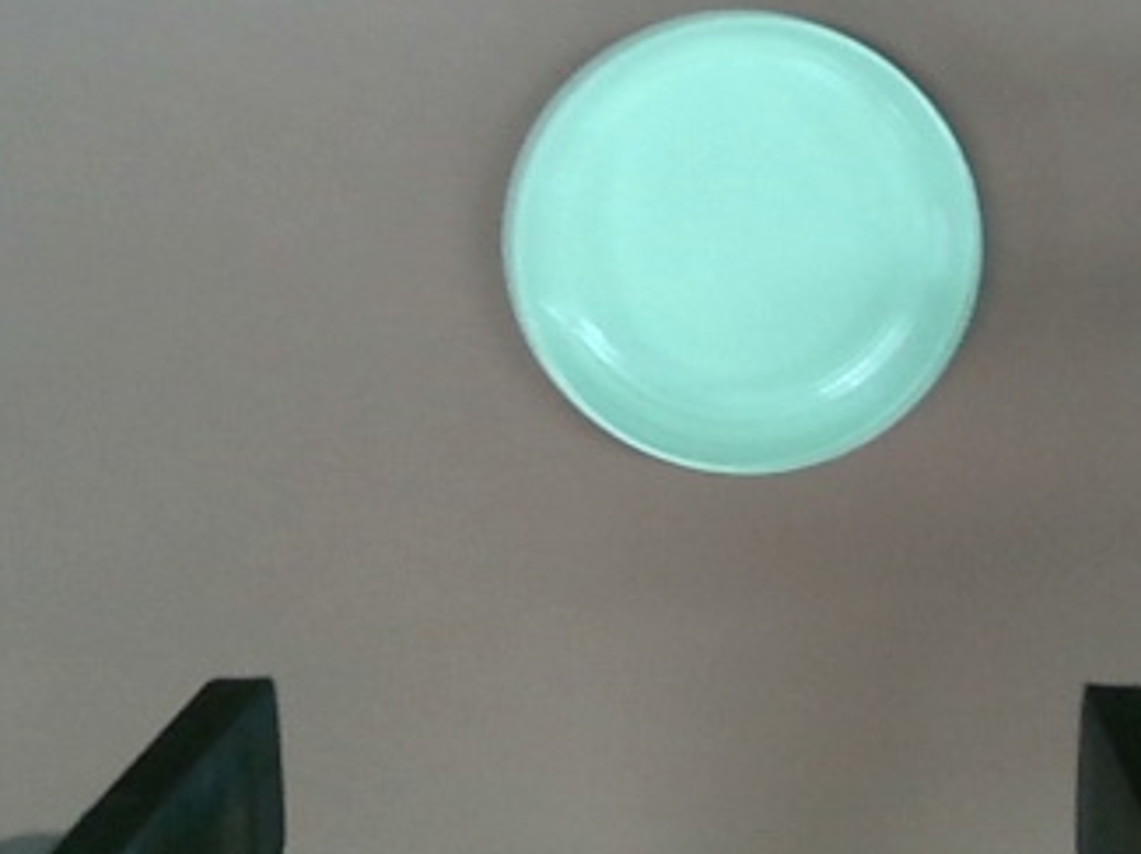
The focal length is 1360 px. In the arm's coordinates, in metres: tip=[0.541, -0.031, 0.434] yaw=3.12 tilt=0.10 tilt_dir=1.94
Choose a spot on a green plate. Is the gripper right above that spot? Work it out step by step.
Green plate: at (740, 218)
Where the gripper would land: (702, 213)
Gap right in the image ≈ 0.017 m
Gap up in the image ≈ -0.003 m
Image right, in the arm's axes = (cos(yaw), sin(yaw)) = (cos(3.12), sin(3.12)) = (-1.000, 0.022)
Image up, in the arm's axes = (-sin(yaw), cos(yaw)) = (-0.022, -1.000)
Move = gap right × image right + gap up × image up = 0.017 × (-1.000, 0.022) + (-0.003) × (-0.022, -1.000) = (-0.017, 0.003) m
Target = tip + move = (0.541, -0.031) + (-0.017, 0.003) = (0.524, -0.028) m
Distance to move = √((-0.017)² + 0.003²) = 0.017 m
Lined up (within 0.02 m)? 0.017 < 0.02, so yes
